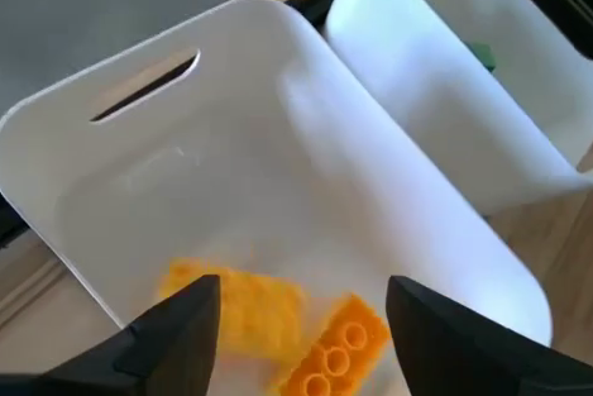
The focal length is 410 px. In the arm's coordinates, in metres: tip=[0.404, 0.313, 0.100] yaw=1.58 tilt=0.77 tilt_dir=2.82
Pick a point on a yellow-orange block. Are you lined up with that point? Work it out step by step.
Yellow-orange block: pixel (261, 299)
Where the gripper would land if lowered straight down: (242, 332)
Offset right in the picture ~ 0.009 m
Offset up in the picture ~ 0.015 m
Picture right, in the arm's axes = (cos(yaw), sin(yaw)) = (cos(1.58), sin(1.58)) = (-0.009, 1.000)
Picture up, in the arm's axes = (-sin(yaw), cos(yaw)) = (-1.000, -0.009)
Move = offset right * picture right + offset up * picture up = 0.009 * (-0.009, 1.000) + 0.015 * (-1.000, -0.009) = (-0.015, 0.009) m
Goal = tip + move = (0.404, 0.313) + (-0.015, 0.009) = (0.389, 0.322) m
Distance to move = sqrt((-0.015)**2 + 0.009**2) = 0.017 m
Lined up (within 0.02 m)? 0.017 < 0.02, so yes
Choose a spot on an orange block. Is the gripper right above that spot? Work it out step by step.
Orange block: pixel (316, 387)
Where the gripper would land if lowered straight down: (242, 332)
Offset right in the picture ~ 0.037 m
Offset up in the picture ~ -0.023 m
Picture right, in the arm's axes = (cos(yaw), sin(yaw)) = (cos(1.58), sin(1.58)) = (-0.009, 1.000)
Picture up, in the arm's axes = (-sin(yaw), cos(yaw)) = (-1.000, -0.009)
Move = offset right * picture right + offset up * picture up = 0.037 * (-0.009, 1.000) + (-0.023) * (-1.000, -0.009) = (0.023, 0.037) m
Goal = tip + move = (0.404, 0.313) + (0.023, 0.037) = (0.427, 0.350) m
Distance to move = sqrt(0.023**2 + 0.037**2) = 0.044 m
Lined up (within 0.02 m)? 0.044 >= 0.02, so no
